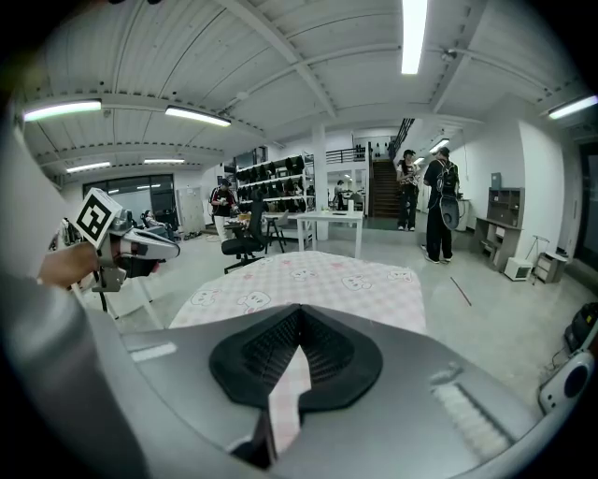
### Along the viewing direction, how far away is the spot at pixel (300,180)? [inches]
102.8 in

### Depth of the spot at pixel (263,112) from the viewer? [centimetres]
224.3 cm

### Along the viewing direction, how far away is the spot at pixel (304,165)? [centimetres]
245.2 cm

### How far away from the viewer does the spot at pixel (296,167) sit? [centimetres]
254.3 cm

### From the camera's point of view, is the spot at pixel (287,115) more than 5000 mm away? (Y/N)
N

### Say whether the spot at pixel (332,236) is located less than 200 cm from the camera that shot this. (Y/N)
N

